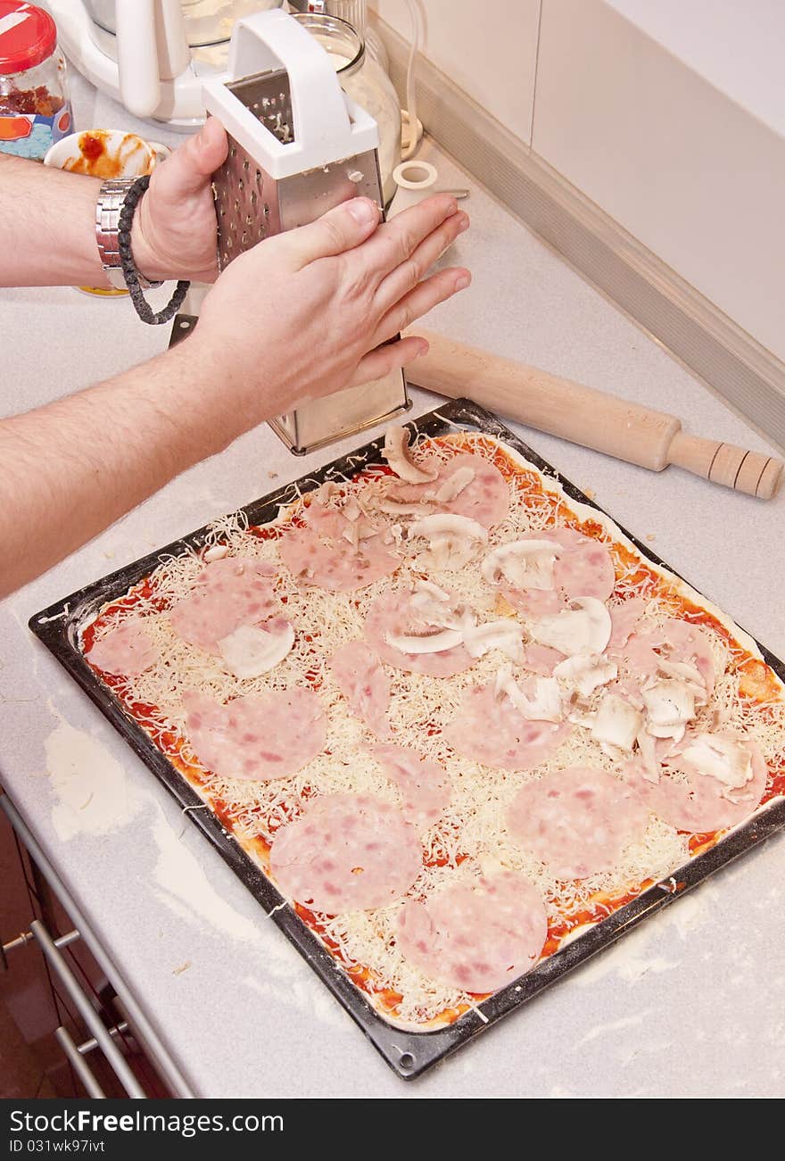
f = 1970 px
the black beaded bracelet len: 0.08 m.
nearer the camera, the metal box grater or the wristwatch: The metal box grater.
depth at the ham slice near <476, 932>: 1.05 m.
